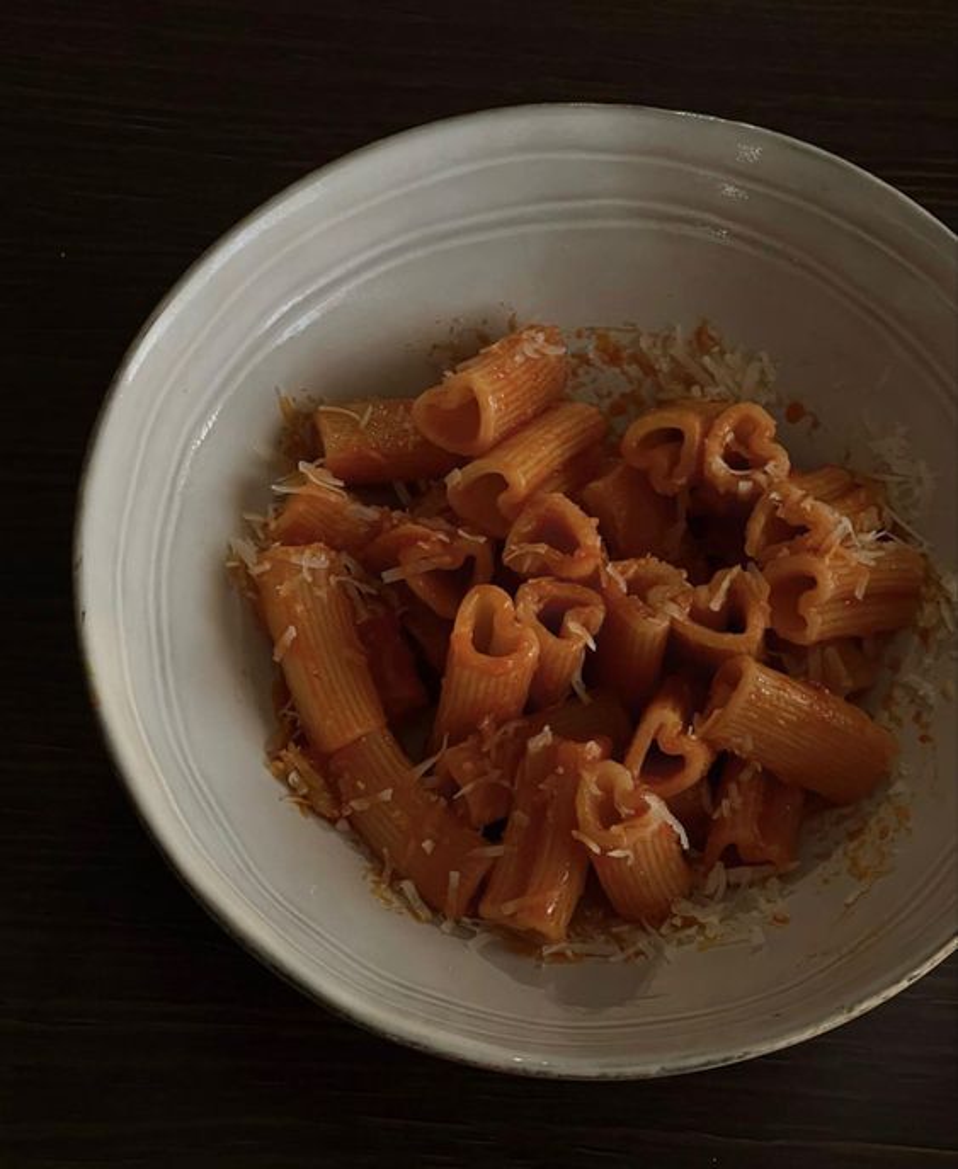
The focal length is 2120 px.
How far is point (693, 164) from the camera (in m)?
0.492
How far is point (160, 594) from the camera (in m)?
0.462
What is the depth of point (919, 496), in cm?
49.3
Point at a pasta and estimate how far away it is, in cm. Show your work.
Location: (575, 637)
Endpoints: (259, 611), (882, 657)
Size in the image = √((882 − 259)² + (657 − 611)²) = 625 px
Actual size ≈ 14.0 cm
Distance from the camera = focal length × actual size / size in the image = 2120 × 14.0 / 625 = 47.5 cm
